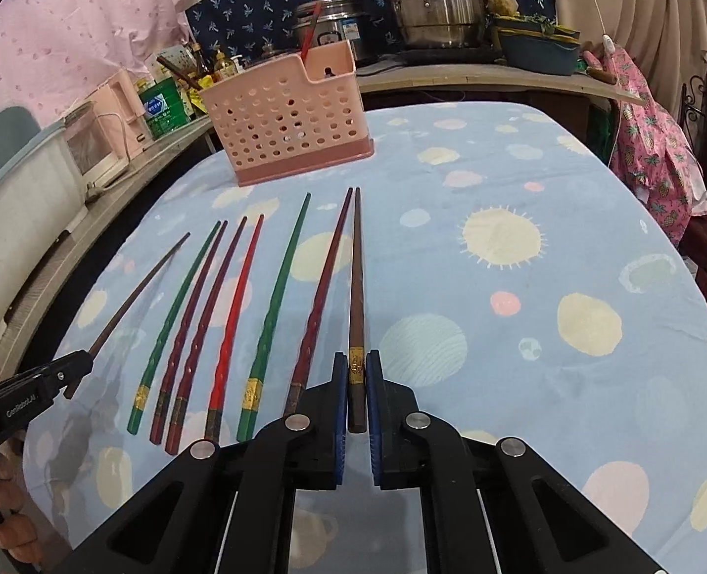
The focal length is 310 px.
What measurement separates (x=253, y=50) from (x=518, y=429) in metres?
1.423

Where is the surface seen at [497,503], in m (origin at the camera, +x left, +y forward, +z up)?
(-0.031, 0.049, -0.047)

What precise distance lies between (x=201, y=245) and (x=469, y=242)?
0.261 m

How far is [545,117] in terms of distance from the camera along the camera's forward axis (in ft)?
1.165

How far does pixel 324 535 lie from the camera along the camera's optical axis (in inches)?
4.18

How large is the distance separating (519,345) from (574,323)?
0.040m

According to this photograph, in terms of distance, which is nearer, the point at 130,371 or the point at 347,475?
the point at 347,475

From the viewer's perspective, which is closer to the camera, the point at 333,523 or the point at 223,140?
the point at 333,523

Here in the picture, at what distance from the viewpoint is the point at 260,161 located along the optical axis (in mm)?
349

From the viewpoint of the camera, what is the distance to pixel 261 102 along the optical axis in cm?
28.8

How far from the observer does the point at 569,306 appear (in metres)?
0.152

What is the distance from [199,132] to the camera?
53.7 centimetres

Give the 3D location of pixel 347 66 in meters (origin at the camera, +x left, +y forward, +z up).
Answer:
(0.008, 0.304, 0.268)

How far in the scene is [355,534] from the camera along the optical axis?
0.104 m

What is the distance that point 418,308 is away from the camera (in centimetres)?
18.1

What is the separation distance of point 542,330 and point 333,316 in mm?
127

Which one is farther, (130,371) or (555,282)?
(130,371)
